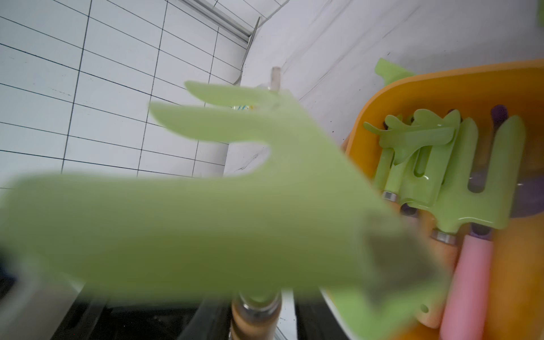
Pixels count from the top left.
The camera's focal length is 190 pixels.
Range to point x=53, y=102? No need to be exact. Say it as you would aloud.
five hundred two millimetres
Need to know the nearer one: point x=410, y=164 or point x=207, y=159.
point x=410, y=164
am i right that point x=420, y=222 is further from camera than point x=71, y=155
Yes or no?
no
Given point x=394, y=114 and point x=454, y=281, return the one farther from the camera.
point x=394, y=114
